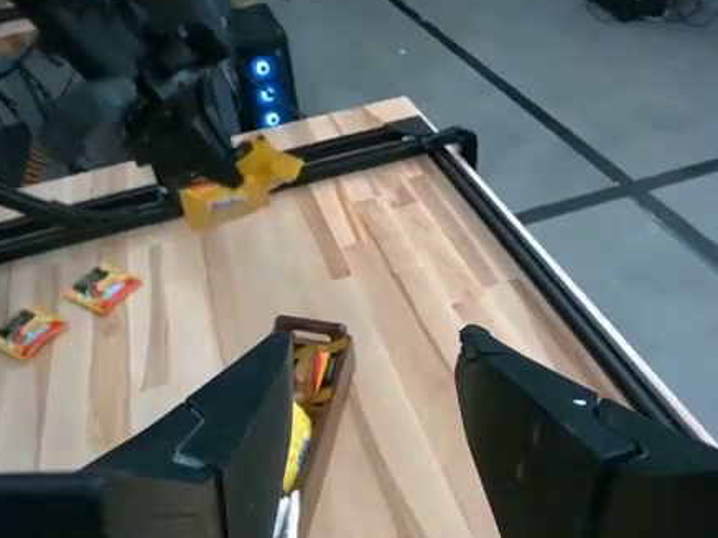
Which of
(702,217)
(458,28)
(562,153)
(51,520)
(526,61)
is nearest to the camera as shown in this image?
(51,520)

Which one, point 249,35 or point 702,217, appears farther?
point 249,35

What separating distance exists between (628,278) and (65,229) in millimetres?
1663

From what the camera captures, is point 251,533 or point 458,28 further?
point 458,28

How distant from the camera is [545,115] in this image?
2.58m

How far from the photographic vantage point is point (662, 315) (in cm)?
166.7

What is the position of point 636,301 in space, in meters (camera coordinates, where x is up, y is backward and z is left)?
(-0.103, -1.711, -0.861)

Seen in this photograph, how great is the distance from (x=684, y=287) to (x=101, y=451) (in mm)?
1786

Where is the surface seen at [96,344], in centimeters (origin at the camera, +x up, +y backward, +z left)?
(-8.5, -59.0, 29.7)

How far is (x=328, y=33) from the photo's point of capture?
11.773 ft

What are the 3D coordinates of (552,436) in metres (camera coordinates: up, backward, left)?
(-0.022, -0.072, -0.025)

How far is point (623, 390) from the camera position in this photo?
0.50 metres

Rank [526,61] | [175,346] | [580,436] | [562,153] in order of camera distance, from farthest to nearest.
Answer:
[526,61]
[562,153]
[175,346]
[580,436]

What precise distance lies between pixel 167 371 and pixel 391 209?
0.35 m

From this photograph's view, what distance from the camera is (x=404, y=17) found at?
12.067 feet

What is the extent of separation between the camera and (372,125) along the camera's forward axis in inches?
34.66

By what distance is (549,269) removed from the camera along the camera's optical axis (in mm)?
612

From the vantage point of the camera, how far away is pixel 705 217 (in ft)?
6.46

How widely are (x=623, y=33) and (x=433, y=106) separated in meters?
1.36

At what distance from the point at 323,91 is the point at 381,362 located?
2.63 metres

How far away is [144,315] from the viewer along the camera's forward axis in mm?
617

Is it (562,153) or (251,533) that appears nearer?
(251,533)

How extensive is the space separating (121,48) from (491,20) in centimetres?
362.7
